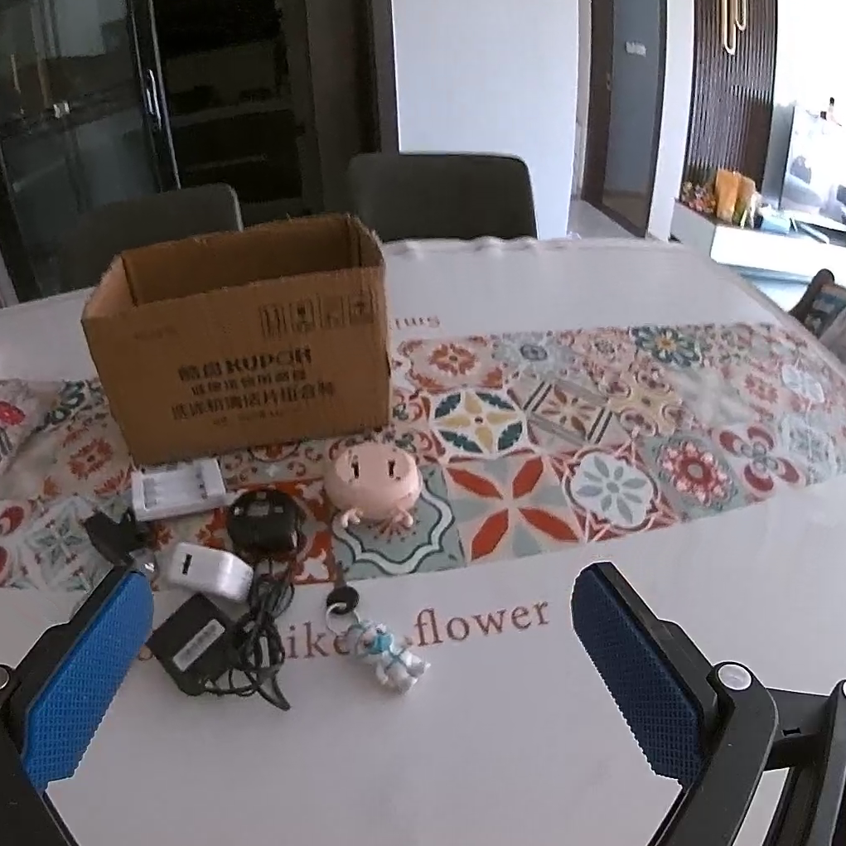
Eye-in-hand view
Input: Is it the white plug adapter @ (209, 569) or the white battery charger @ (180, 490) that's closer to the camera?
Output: Going with the white plug adapter.
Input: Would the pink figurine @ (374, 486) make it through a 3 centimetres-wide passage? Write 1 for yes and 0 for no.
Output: 0
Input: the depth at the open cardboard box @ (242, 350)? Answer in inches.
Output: 14.5 inches, roughly.
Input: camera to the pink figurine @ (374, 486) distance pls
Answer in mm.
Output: I'd say 350 millimetres.
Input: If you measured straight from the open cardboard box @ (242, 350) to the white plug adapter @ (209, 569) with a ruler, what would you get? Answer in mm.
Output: ~161 millimetres
